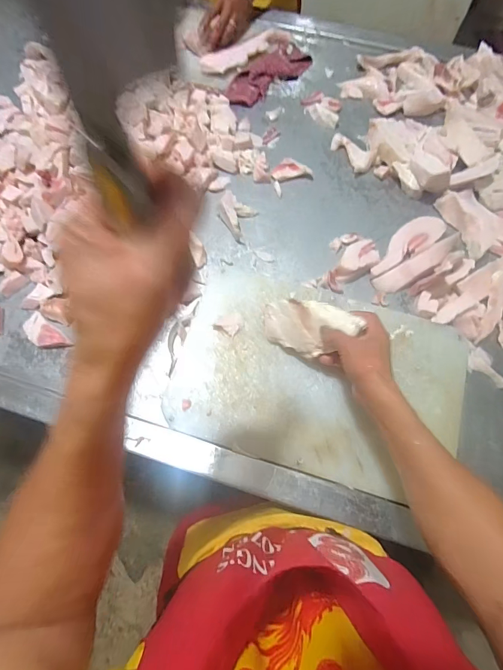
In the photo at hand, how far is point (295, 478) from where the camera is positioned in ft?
1.775

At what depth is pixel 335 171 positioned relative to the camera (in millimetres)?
733

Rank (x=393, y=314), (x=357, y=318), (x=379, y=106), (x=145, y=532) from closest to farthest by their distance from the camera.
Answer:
(x=357, y=318) → (x=393, y=314) → (x=379, y=106) → (x=145, y=532)

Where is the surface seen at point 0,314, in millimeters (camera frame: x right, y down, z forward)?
(-436, -35, 628)

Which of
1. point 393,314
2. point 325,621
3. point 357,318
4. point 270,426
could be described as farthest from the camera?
point 393,314

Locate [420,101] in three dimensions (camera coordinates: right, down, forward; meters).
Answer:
(0.360, -0.499, 0.770)

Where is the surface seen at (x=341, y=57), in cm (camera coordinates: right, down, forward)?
(22.1, -68.3, 88.6)

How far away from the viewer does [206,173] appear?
716mm

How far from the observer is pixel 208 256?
0.670 meters

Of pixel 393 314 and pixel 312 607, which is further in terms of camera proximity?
pixel 393 314

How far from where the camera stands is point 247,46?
2.659ft

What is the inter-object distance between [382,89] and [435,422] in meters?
0.702

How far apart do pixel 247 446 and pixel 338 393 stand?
0.166m

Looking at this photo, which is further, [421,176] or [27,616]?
[421,176]

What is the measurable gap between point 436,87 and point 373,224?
0.372 m

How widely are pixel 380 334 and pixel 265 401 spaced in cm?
20.2

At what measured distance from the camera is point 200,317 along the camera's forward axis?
24.19 inches

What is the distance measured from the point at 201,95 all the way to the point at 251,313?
518mm

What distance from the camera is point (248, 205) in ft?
2.317

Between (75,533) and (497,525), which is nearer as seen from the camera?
(75,533)

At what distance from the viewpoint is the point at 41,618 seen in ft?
0.820

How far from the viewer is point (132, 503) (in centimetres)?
124.3

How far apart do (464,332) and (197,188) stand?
0.545 metres
